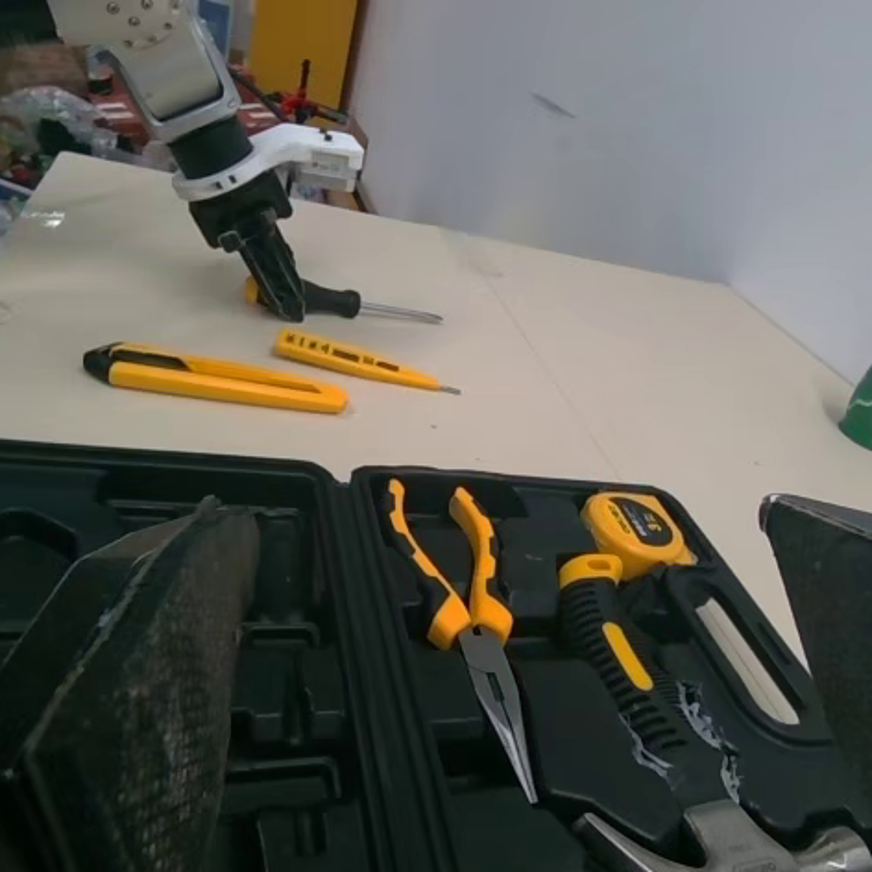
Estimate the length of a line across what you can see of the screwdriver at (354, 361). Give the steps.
Physical size: about 13.0 cm
Opposite edges: (277, 340), (459, 390)
Apparent size = sqrt((459 - 277)^2 + (390 - 340)^2) = 189 px
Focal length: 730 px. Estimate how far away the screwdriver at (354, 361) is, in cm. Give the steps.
Depth = focal length * physical size / apparent size = 730 * 13.0 / 189 = 50.2 cm
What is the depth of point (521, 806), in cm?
23.2
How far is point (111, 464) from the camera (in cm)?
31.4
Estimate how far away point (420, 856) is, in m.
0.21
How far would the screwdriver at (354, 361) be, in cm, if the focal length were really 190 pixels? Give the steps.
Depth = focal length * physical size / apparent size = 190 * 13.0 / 189 = 13.1 cm
